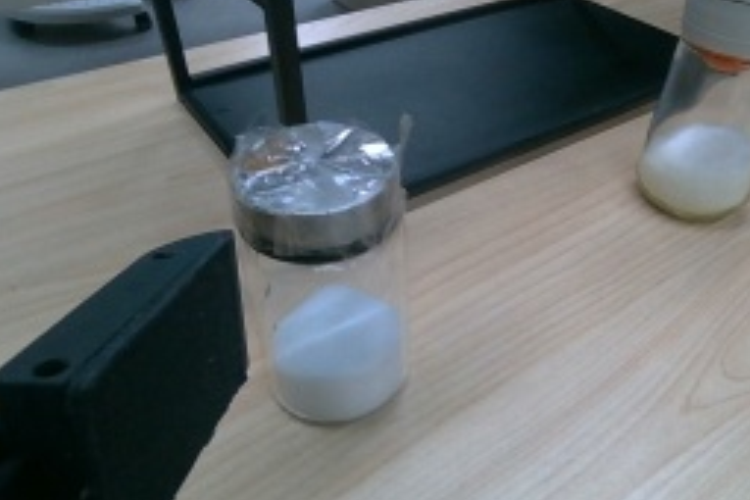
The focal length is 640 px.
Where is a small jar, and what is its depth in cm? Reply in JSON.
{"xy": [316, 172], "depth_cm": 20.2}
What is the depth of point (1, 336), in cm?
28.2
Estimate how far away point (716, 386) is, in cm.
27.6
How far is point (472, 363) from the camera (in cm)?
28.2
